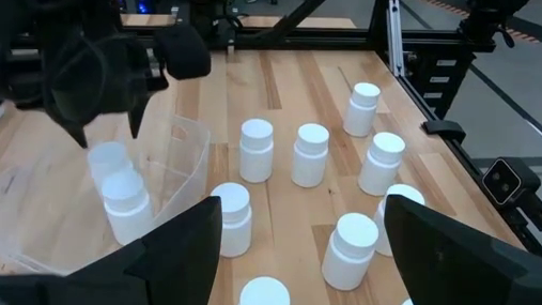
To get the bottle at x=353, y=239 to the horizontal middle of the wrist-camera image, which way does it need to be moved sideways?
Left.
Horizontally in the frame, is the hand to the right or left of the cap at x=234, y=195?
Right.
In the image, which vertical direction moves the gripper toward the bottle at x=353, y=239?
Down.
